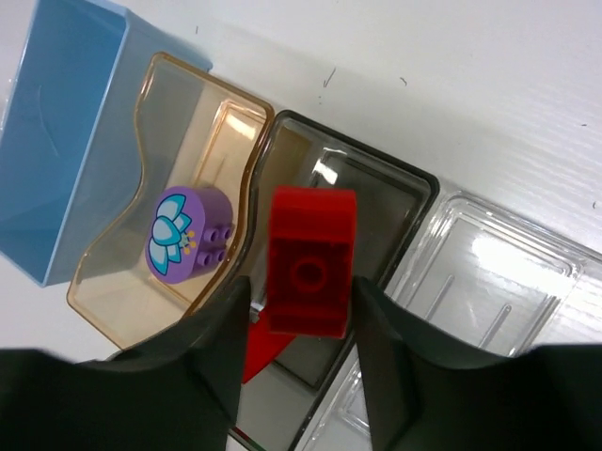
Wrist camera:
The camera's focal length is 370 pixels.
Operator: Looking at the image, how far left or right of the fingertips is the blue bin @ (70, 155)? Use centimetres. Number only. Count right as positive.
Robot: -17.1
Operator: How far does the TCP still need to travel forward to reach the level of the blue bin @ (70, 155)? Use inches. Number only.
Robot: 5.5
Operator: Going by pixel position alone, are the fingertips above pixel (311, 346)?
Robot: yes
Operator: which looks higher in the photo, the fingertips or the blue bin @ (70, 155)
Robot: the blue bin @ (70, 155)
